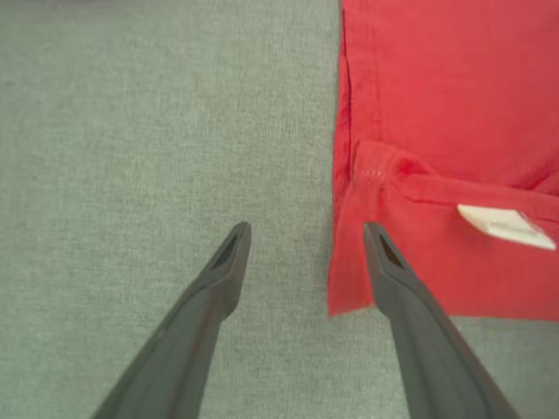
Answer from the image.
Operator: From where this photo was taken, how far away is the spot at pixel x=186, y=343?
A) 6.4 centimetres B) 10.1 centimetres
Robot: A
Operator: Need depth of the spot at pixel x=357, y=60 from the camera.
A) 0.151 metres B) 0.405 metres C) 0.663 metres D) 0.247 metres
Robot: A
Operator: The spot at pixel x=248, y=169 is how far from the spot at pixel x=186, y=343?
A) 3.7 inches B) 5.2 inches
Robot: A
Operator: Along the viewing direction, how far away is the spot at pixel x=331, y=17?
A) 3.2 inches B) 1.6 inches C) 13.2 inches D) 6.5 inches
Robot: D
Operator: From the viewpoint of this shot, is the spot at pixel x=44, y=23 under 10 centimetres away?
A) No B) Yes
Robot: A
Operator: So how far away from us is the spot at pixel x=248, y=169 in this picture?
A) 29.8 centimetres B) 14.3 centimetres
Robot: B
